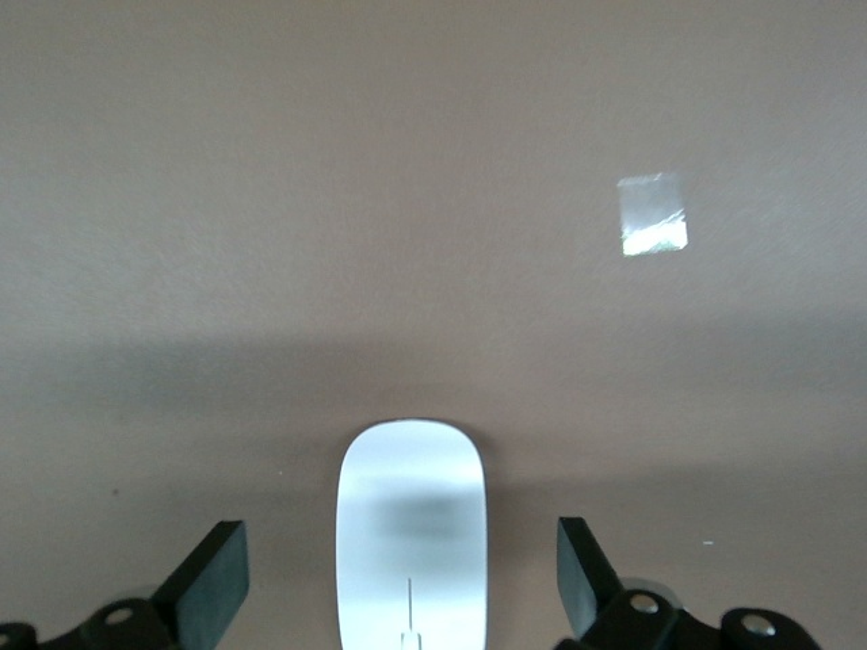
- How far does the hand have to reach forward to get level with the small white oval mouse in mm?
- Ignoring sideways offset, the small white oval mouse is ahead of the fingertips along the approach axis by 47 mm.
